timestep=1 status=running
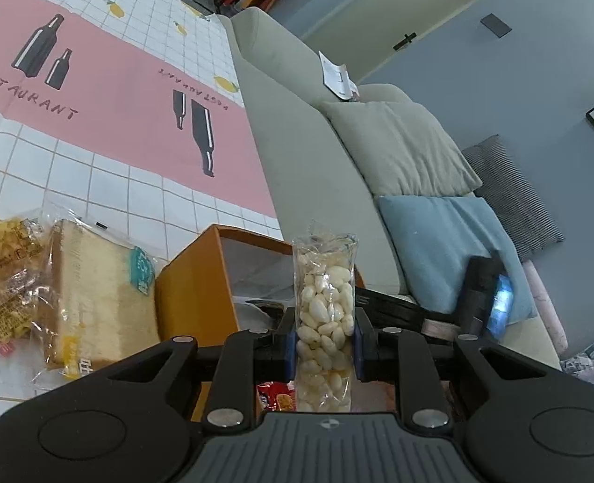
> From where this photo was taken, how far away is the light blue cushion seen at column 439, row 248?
845 mm
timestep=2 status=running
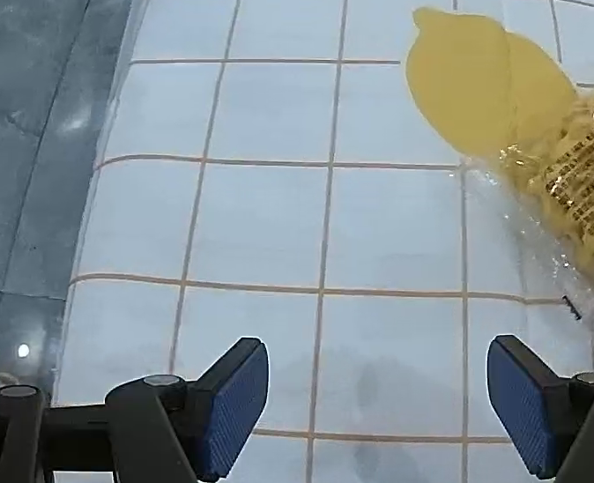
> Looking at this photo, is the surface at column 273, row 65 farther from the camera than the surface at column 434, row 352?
yes
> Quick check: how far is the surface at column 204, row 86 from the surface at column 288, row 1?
57 mm
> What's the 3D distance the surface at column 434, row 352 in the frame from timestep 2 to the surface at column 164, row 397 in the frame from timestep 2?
123 mm
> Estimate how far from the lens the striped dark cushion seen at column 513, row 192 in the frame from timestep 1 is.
1060 mm
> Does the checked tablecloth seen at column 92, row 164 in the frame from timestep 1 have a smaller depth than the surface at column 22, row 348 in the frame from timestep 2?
yes
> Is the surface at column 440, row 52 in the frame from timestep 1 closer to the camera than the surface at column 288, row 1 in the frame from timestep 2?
no
